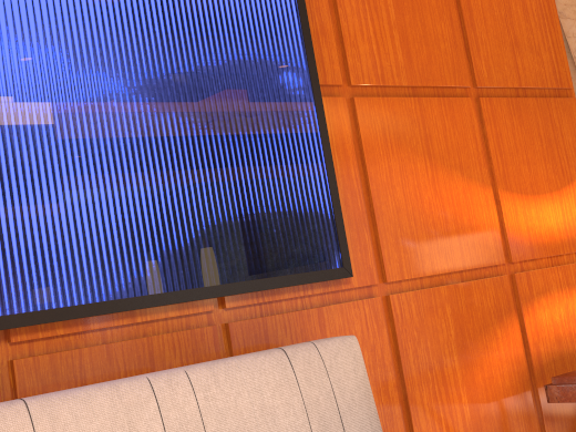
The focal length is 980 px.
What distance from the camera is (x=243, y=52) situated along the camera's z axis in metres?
3.55

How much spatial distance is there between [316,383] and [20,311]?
98cm

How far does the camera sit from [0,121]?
2.88 m

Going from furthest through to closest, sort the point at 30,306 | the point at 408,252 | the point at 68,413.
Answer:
the point at 408,252
the point at 30,306
the point at 68,413

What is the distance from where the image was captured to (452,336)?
13.4 ft

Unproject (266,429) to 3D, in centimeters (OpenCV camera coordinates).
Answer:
(-7, 65, 303)

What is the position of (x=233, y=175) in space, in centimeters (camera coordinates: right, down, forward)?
(-19, -14, 343)

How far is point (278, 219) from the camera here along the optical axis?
3.53 metres

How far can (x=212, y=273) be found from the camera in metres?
3.30

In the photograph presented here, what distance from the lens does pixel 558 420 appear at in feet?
14.6

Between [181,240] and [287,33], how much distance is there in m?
0.97

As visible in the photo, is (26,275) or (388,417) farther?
(388,417)

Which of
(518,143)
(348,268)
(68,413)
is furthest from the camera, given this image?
(518,143)

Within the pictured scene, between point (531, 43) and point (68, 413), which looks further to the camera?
point (531, 43)

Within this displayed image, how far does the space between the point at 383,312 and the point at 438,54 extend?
1.21 metres

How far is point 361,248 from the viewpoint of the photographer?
3.85 m

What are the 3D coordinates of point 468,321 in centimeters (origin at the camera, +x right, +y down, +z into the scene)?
(74, 44, 417)

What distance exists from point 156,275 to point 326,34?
133 centimetres

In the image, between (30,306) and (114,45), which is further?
(114,45)

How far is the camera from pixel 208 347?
130 inches

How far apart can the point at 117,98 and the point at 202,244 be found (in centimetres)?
56

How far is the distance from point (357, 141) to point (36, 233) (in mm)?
1522

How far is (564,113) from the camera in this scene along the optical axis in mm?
4899
